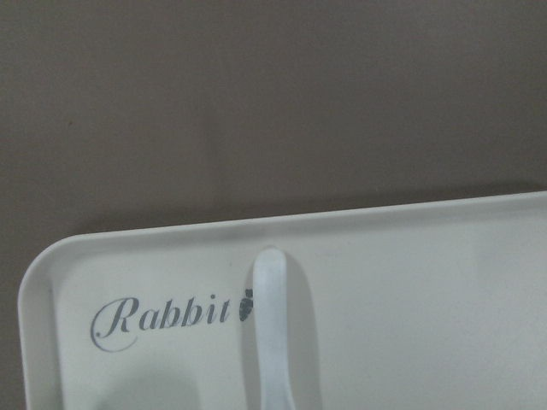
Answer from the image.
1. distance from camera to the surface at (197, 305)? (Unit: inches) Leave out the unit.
8.2
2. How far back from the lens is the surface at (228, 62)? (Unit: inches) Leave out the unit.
8.4
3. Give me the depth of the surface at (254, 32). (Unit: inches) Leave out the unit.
8.4
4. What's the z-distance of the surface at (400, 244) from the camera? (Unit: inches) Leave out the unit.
8.4
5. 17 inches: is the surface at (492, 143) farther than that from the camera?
no
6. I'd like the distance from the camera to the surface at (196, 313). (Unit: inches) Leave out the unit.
8.2
